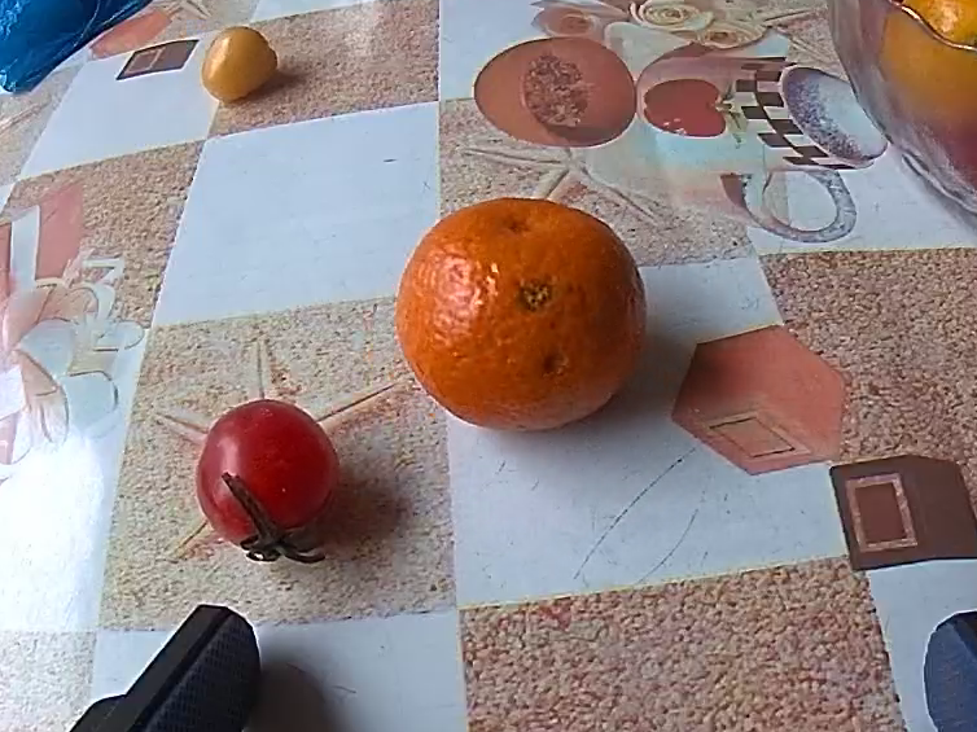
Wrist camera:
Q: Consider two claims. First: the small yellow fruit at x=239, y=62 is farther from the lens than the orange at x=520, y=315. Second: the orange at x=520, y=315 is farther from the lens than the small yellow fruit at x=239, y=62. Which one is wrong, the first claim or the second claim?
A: The second claim.
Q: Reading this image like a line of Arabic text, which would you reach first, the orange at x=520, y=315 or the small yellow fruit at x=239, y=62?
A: The orange.
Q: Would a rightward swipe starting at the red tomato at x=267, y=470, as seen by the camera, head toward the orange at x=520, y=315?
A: Yes.
